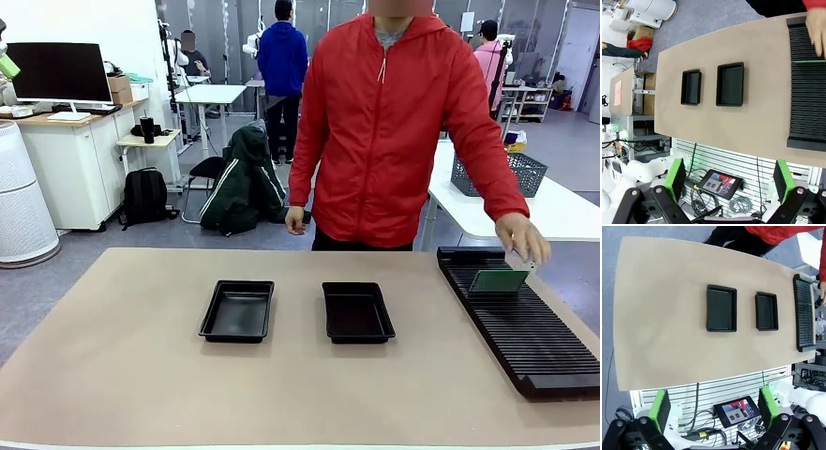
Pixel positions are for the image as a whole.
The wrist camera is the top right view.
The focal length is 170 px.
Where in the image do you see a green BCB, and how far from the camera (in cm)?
(809, 60), 47.3 cm

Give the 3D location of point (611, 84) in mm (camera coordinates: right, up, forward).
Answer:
(-1736, 467, 2443)

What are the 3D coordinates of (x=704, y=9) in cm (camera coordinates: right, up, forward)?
(-16.8, 147.0, 207.2)

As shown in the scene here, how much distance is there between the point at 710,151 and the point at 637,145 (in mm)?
1699

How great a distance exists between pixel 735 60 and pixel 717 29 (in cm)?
143.2

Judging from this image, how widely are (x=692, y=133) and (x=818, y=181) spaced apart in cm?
69.1

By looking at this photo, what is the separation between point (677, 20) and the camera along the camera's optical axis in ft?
8.146

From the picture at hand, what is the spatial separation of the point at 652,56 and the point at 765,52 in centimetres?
285.3

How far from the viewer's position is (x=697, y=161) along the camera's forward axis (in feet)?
3.565

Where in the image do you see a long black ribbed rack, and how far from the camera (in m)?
[814, 86], 0.490 m

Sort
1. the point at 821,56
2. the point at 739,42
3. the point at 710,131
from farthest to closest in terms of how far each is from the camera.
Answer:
1. the point at 710,131
2. the point at 739,42
3. the point at 821,56

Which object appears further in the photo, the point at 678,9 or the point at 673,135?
the point at 678,9

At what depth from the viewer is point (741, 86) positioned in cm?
67.8

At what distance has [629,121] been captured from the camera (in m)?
1.905

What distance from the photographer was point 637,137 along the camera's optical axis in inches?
78.36

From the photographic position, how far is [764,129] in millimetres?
642

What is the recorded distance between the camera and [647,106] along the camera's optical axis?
2.265 meters

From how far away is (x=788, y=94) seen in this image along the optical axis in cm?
57.8

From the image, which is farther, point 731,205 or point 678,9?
point 678,9
